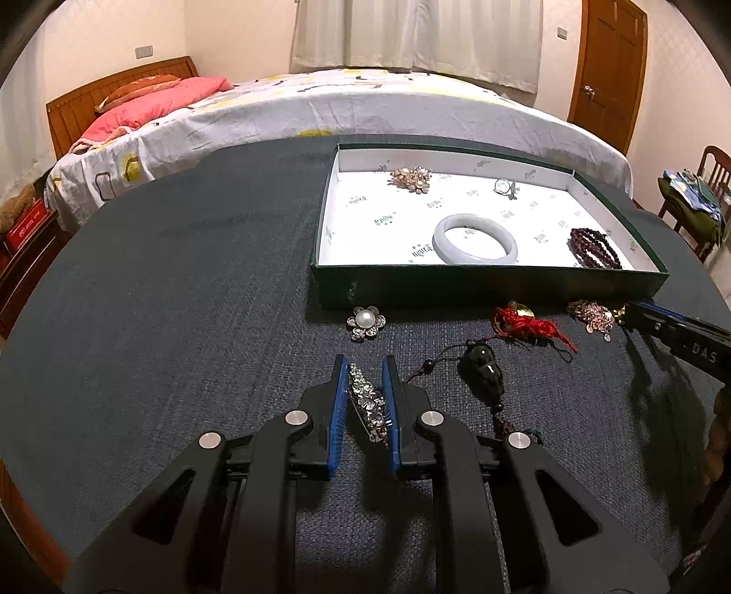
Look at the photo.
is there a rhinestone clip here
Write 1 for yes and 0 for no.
1
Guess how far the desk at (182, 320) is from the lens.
16.1 cm.
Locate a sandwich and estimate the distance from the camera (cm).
I don't see a sandwich.
